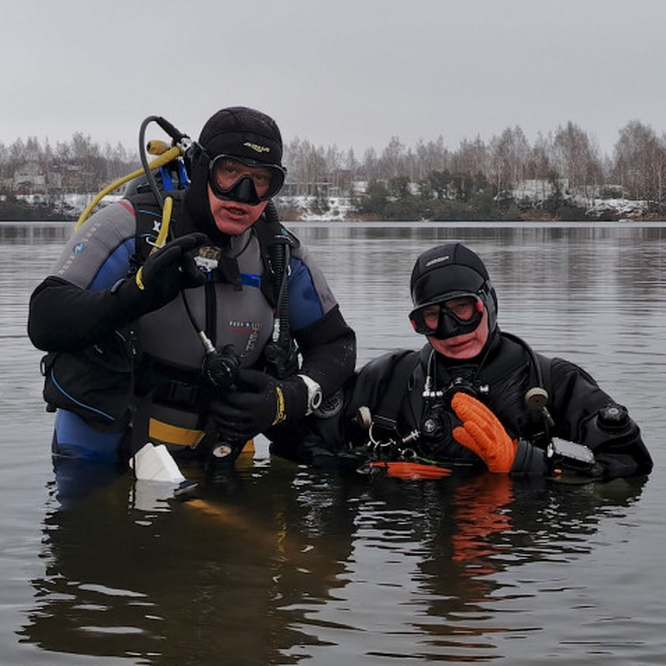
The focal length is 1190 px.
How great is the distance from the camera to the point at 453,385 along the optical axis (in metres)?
5.30

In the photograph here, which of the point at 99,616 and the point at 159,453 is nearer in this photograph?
the point at 99,616

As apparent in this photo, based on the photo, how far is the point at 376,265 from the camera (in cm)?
2373

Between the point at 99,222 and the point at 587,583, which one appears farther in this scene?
the point at 99,222

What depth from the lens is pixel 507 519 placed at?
4.62 meters

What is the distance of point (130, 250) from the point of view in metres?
5.16

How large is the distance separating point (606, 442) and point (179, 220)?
2.09m

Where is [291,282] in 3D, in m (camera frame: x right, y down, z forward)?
(-0.19, -0.24, 5.56)

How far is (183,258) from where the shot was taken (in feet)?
15.2

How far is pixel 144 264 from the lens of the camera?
479cm

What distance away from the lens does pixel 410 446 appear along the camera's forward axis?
5461 millimetres

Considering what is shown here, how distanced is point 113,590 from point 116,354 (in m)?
1.64

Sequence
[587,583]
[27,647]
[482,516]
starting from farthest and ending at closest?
[482,516] → [587,583] → [27,647]

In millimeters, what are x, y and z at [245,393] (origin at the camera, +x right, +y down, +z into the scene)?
(-375, 261, 5095)

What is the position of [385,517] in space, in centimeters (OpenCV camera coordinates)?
(21, 73, 467)

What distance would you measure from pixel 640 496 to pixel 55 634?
9.15 ft

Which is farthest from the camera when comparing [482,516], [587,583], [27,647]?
[482,516]

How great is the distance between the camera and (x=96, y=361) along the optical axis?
506 centimetres

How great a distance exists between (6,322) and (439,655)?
32.9 ft

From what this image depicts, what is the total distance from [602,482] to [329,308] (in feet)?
4.88

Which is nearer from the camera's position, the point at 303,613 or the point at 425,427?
the point at 303,613

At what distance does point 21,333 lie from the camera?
11.4 meters

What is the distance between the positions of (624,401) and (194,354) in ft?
11.7
